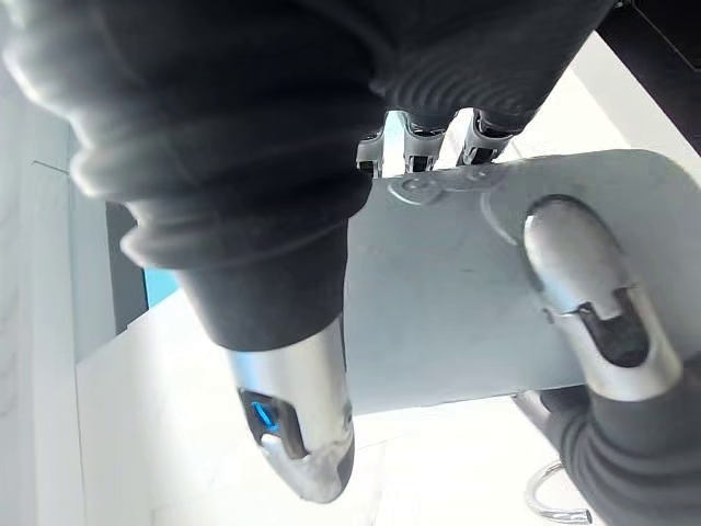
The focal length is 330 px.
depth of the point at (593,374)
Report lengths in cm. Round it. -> I'd say 8 centimeters.
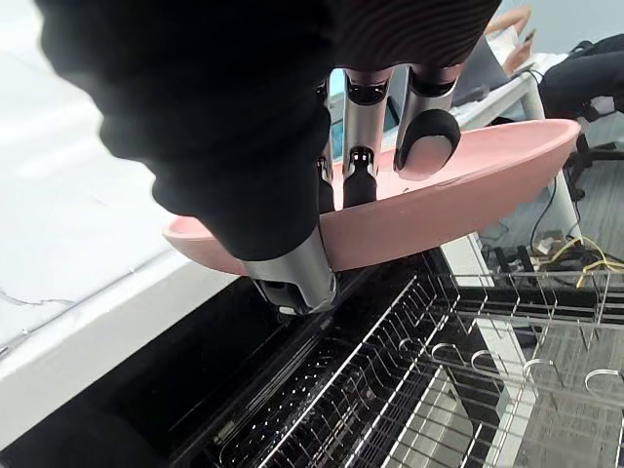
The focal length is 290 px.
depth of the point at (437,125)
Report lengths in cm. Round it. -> I'd say 11 centimeters.
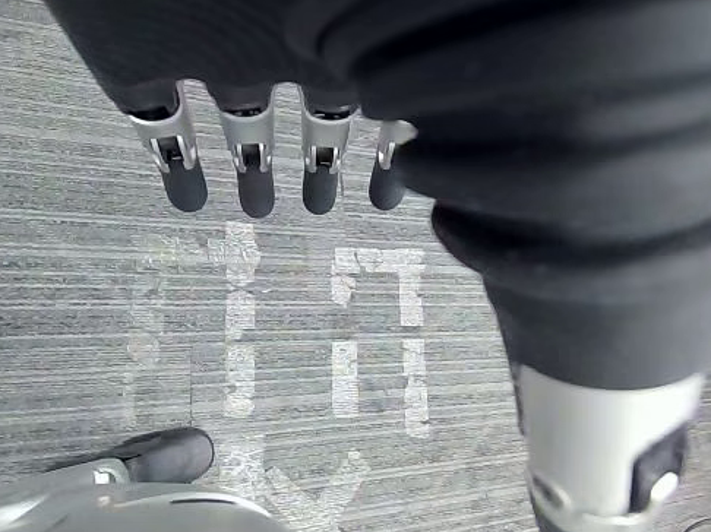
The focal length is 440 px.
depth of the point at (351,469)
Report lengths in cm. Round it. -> I'd say 70 centimeters.
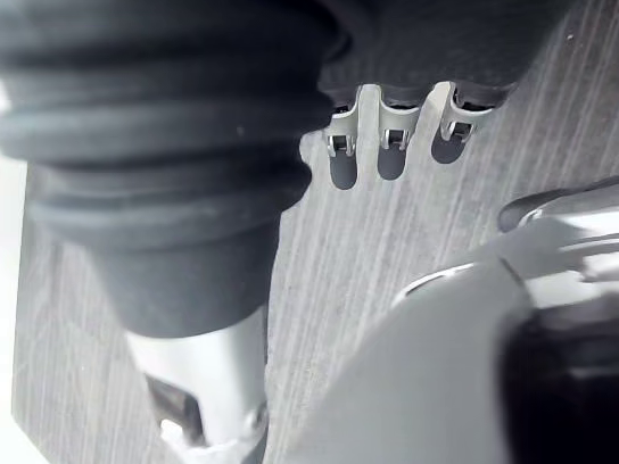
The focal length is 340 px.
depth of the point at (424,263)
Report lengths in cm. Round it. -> I'd say 59 centimeters.
